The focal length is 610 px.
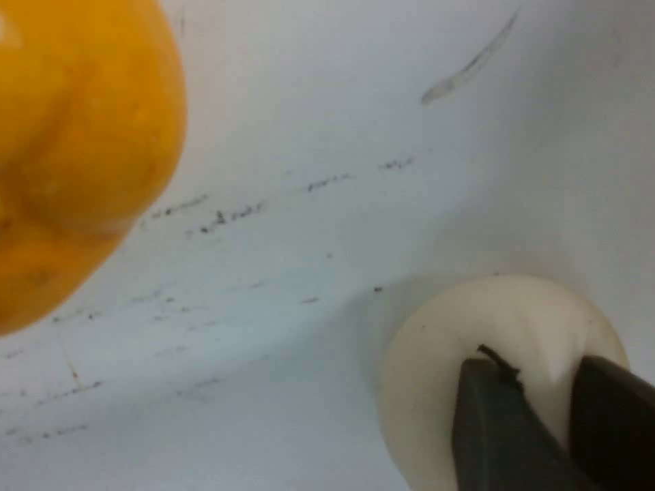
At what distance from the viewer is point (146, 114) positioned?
0.090m

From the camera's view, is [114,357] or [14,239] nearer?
[14,239]

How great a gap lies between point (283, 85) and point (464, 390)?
0.241ft

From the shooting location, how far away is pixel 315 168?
5.46 inches

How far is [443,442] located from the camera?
0.387 feet

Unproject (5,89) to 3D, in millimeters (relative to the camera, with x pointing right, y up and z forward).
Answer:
(-40, 19, 74)

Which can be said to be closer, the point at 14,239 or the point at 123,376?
the point at 14,239

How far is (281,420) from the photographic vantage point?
0.499 feet

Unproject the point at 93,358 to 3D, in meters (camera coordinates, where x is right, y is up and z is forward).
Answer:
(-0.057, -0.027, 0.147)

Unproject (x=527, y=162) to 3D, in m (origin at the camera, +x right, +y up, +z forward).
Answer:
(0.044, 0.018, 0.140)

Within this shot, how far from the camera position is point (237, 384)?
149 millimetres

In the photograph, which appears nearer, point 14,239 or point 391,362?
point 14,239

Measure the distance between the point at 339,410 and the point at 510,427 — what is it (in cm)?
6.5

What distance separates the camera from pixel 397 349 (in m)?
0.131

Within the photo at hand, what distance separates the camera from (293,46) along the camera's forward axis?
133 millimetres

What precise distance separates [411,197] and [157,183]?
0.203 feet

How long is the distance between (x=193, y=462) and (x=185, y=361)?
28mm

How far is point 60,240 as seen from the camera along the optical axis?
92 mm

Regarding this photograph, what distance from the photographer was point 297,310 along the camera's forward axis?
0.146m

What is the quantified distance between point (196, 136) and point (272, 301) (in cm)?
4.2
